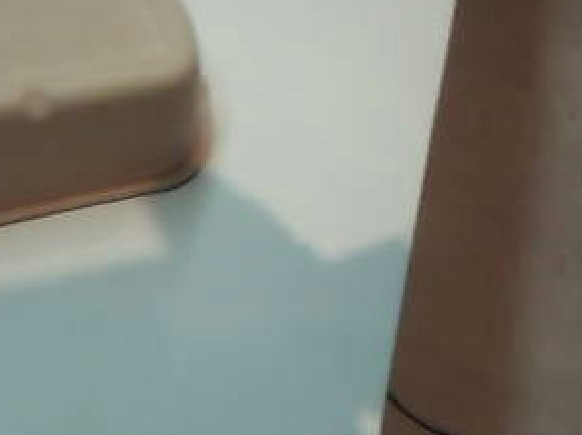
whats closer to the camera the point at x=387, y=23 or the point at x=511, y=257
The point at x=387, y=23.

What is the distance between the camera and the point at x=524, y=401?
135.1 centimetres.

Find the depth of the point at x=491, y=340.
139.1 centimetres.

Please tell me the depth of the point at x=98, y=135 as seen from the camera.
37.5 centimetres.

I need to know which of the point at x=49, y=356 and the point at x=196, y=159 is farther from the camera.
The point at x=196, y=159.

